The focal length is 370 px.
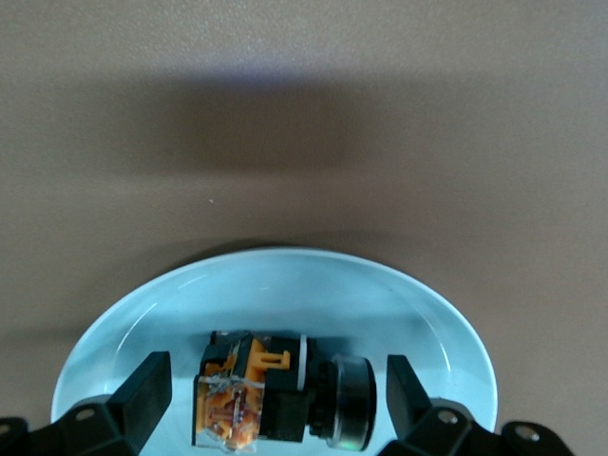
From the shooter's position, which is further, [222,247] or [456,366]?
[456,366]

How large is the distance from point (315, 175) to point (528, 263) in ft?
0.325

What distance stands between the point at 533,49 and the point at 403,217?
2.79 inches

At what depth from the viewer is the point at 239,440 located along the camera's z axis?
0.443 feet

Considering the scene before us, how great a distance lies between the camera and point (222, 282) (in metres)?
0.143

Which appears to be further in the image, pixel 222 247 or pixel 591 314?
pixel 591 314

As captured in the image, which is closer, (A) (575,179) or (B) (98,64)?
(B) (98,64)

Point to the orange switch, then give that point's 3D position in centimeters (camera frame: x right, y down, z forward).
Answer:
(271,400), at (-1.2, 6.1, 13.0)

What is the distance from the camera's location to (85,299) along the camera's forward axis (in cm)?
14.4

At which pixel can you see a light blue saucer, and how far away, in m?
(286, 295), 0.149 m

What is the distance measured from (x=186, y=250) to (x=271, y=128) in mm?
56

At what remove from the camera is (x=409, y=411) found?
0.117 metres

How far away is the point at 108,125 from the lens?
121 mm

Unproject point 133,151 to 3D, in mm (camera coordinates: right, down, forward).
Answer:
(-59, -27, 125)

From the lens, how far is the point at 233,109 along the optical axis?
12.3 cm

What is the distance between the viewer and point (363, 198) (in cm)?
13.8

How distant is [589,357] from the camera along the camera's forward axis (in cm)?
17.7

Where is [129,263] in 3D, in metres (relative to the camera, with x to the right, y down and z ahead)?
(-0.068, 0.013, 0.140)

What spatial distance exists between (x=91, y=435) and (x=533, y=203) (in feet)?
0.551
